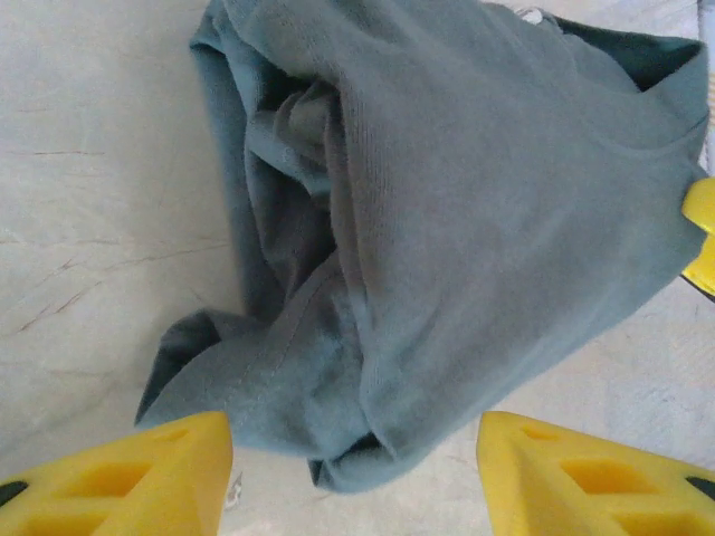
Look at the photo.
Prompt: Can you tell if the t-shirt at (447, 223) is closer to the camera than pixel (189, 277)? Answer yes or no.
Response: yes

Prompt: Can you tell if pixel (685, 354) is closer to the camera than pixel (625, 363)? Answer yes or no.
Response: no

Prompt: Can you tell if pixel (126, 408) is closer to the camera than pixel (695, 310)? Answer yes or no.
Response: yes

Prompt: Can you tell if pixel (254, 189) is closer to the camera than pixel (265, 348)? Answer yes or no.
Response: no

Prompt: Any idea how far the t-shirt at (447, 223) is from pixel (265, 348)? Reply in plain English.
Response: The distance of the t-shirt at (447, 223) from pixel (265, 348) is about 54 mm.

